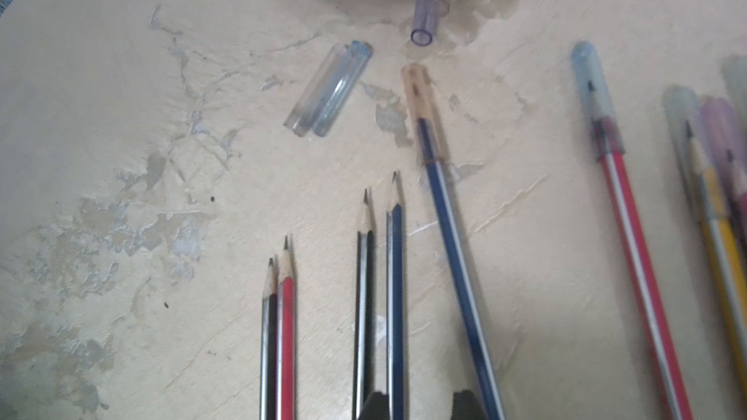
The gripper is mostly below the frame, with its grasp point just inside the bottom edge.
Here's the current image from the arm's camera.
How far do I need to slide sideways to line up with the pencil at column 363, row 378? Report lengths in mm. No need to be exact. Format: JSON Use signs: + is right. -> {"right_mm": -24}
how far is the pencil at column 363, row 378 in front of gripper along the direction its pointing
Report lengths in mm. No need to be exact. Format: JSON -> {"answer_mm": 32}
